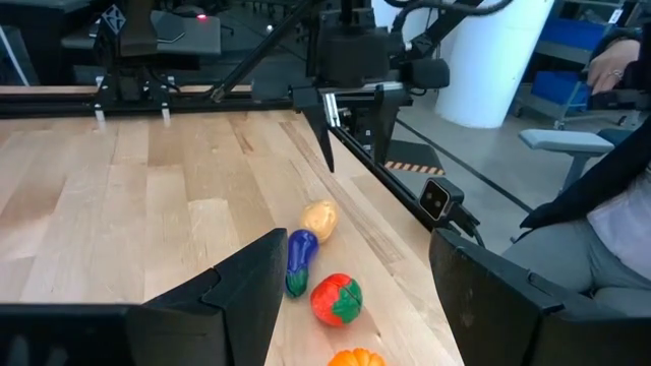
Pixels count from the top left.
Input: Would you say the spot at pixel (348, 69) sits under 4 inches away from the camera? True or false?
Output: False.
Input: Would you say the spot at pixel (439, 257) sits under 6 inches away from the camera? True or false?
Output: True.
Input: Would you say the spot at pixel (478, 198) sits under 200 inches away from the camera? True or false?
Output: True.
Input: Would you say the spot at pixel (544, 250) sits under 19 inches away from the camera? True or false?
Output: False.
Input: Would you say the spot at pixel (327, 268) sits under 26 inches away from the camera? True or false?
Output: True.
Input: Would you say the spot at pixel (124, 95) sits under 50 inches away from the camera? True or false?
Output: True.
